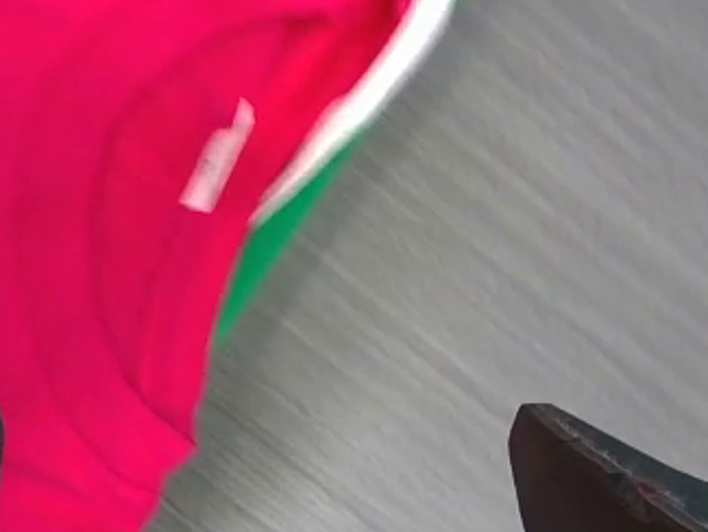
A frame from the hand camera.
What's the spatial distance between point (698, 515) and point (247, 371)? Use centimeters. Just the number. 24.2
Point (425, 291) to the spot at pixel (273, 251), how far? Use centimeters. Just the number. 9.3
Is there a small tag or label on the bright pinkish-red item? Yes, a pale one.
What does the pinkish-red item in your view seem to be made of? It seems to be made of soft fabric.
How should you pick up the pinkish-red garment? Pinch a fold of it gently between your gripper's fingers and lift slowly so it doesn't slip or snag.
